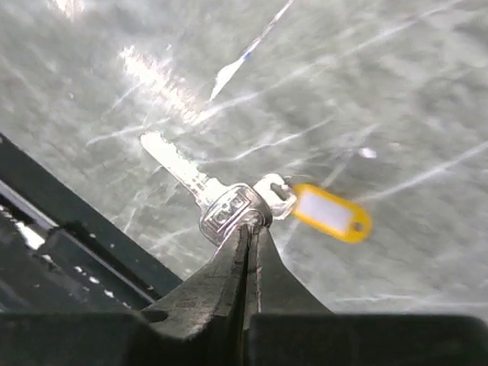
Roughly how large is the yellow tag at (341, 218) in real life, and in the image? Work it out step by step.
Actual size ≈ 4.4 cm
Edges: (298, 199), (369, 231)
Apparent size = √((369 - 298)² + (231 - 199)²) = 78 px
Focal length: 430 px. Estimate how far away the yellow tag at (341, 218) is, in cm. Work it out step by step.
Distance from the camera = focal length · actual size / apparent size = 430 · 4.4 / 78 = 24.3 cm
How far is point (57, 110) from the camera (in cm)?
24.8
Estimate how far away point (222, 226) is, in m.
0.163
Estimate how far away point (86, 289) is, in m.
0.278
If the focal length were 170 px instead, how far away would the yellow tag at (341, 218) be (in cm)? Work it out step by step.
Distance from the camera = focal length · actual size / apparent size = 170 · 4.4 / 78 = 9.6 cm
